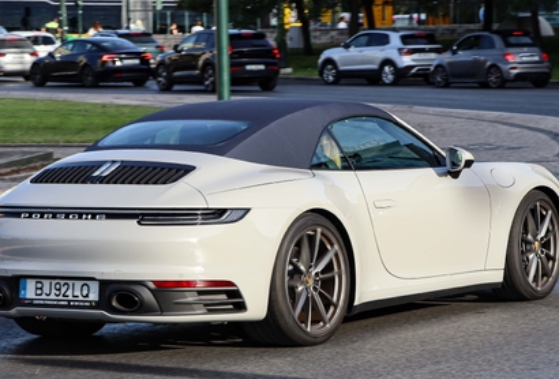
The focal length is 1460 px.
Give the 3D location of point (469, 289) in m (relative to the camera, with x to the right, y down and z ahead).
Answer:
(1.14, 0.60, 8.71)

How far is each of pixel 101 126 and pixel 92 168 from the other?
1721cm

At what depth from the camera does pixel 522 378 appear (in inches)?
268

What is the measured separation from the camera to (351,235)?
782 cm

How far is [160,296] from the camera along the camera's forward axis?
7130 millimetres

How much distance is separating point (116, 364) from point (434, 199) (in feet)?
7.18

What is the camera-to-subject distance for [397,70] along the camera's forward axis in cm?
4199

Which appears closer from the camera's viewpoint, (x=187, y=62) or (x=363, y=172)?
(x=363, y=172)

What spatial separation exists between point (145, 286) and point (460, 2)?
73140 mm

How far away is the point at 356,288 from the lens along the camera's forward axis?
788 centimetres

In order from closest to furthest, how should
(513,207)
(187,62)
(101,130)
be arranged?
(513,207) < (101,130) < (187,62)

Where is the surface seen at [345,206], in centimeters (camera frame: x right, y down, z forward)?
(36, 9, 784)

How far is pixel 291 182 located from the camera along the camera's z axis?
764cm

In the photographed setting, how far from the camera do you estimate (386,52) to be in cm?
4240

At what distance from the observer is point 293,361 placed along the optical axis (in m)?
7.31

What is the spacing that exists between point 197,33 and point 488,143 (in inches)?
827

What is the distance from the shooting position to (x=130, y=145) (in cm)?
808

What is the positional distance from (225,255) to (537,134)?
51.7ft

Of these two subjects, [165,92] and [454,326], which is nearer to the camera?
[454,326]

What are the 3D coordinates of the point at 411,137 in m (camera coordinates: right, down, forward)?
(0.79, -0.31, 8.74)

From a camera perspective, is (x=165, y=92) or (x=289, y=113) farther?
(x=165, y=92)

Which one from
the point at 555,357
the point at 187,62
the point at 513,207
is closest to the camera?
the point at 555,357

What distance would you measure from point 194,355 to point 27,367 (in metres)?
0.86
